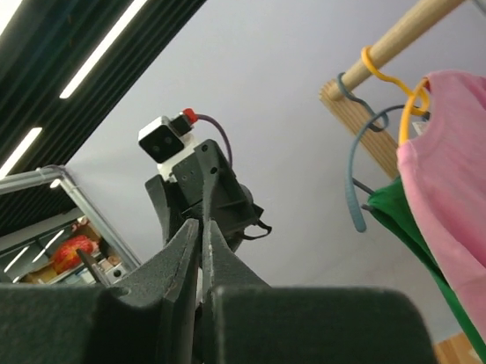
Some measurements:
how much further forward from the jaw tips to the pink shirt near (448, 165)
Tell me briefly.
18.3 cm or so.
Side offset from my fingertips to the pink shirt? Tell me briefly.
Just about 27.1 cm to the right.
